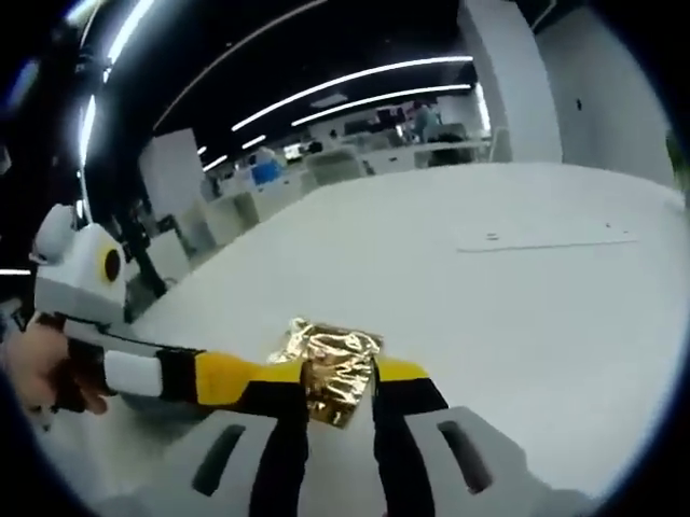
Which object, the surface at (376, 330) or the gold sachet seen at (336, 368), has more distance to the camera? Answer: The surface at (376, 330) is the farther one.
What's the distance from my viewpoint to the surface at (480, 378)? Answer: Around 9.2cm.
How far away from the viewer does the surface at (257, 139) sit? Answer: About 421.3cm from the camera.
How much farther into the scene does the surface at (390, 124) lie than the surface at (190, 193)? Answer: By about 62.9cm.
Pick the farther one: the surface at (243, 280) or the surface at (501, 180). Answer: The surface at (501, 180), I'd say.
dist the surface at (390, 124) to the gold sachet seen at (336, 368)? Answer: About 488.4cm, straight-line.
